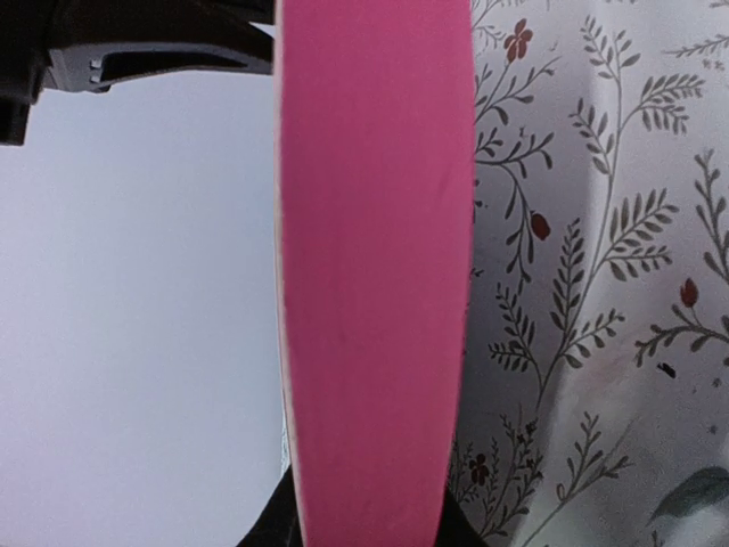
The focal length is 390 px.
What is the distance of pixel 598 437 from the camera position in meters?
0.093

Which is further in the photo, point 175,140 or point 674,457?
point 175,140

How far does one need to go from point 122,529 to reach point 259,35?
2.937 ft

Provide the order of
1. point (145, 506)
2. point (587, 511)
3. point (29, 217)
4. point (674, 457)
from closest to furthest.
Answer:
point (674, 457) → point (587, 511) → point (29, 217) → point (145, 506)

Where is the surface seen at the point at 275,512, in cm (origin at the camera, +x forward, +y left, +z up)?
(5.7, 1.5, -4.2)

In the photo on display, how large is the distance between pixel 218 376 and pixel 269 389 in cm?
8.9

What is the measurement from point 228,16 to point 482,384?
15.7cm

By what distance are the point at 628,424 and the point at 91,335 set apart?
0.667 meters

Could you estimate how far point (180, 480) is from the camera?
1.958 ft

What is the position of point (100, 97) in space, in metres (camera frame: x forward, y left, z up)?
(0.462, 0.397, 0.260)

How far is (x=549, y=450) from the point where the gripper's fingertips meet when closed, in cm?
6.6

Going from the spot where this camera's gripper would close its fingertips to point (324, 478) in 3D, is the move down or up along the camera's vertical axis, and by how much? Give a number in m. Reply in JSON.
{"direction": "up", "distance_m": 0.024}

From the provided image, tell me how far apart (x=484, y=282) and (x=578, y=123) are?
0.240 feet

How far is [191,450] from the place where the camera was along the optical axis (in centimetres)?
59.7

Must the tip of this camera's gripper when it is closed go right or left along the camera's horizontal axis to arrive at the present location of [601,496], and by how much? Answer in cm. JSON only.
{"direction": "right", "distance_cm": 7.1}

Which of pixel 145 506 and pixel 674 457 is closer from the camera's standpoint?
pixel 674 457

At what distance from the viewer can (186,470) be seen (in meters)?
0.598

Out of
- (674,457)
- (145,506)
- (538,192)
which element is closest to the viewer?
(674,457)

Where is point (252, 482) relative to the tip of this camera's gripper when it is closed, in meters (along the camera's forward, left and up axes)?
(0.548, 0.206, -0.354)

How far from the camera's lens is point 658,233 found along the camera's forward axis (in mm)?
81

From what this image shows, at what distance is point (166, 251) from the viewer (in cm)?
53.7

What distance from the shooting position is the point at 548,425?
113 mm

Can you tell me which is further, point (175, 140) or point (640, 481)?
point (175, 140)

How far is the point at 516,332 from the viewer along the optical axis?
0.134 metres

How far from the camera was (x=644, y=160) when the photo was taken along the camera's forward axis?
0.279 ft

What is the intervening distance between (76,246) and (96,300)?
0.089 meters

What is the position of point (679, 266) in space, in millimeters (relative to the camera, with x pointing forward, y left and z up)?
(75, -80, 1)
